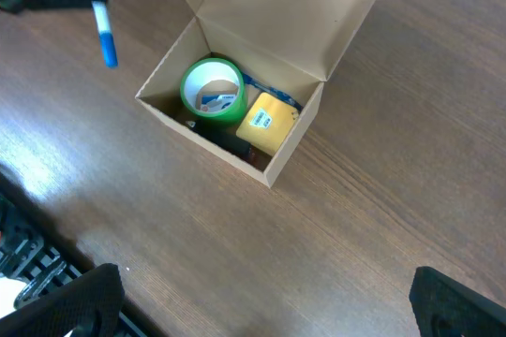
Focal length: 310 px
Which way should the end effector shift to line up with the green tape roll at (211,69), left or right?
The answer is left.
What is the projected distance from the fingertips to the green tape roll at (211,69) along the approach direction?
Approximately 39.4 centimeters.
